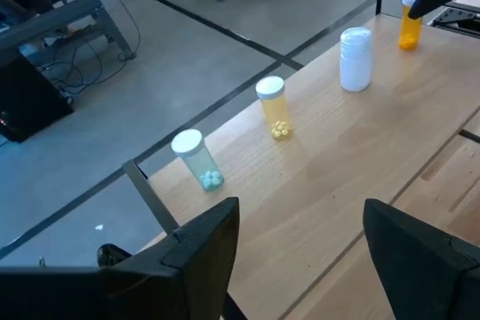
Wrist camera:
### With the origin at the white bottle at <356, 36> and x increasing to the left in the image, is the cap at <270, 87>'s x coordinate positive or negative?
positive

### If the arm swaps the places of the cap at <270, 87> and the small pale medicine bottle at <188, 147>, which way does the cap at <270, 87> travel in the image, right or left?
left

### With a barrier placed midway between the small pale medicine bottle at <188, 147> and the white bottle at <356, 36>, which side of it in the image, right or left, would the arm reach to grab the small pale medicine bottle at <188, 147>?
left

